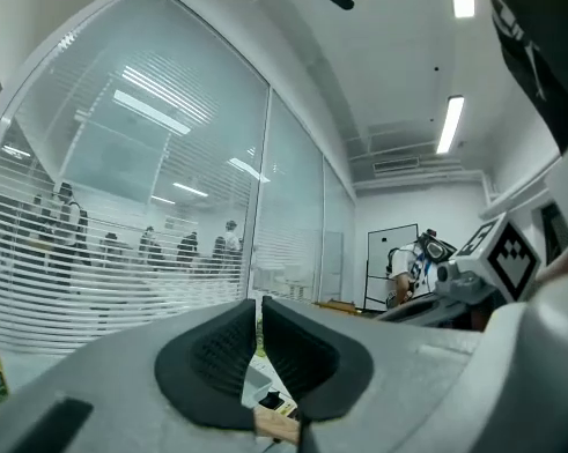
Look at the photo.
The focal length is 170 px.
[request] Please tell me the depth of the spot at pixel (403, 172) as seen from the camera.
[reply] 295.4 centimeters
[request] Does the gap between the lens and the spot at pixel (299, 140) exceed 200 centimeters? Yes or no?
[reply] no
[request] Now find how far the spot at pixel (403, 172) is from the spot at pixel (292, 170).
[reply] 281.9 centimeters
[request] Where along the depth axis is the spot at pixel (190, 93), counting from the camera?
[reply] 56.8 centimeters
